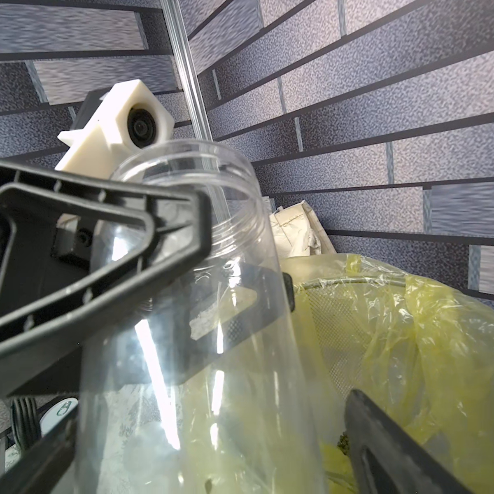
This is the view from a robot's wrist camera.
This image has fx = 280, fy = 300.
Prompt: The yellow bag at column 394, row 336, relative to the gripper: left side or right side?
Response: right

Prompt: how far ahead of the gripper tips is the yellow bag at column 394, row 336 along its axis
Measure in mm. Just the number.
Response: 167

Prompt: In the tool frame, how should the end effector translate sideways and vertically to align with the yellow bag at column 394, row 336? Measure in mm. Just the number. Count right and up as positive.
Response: 185, -124

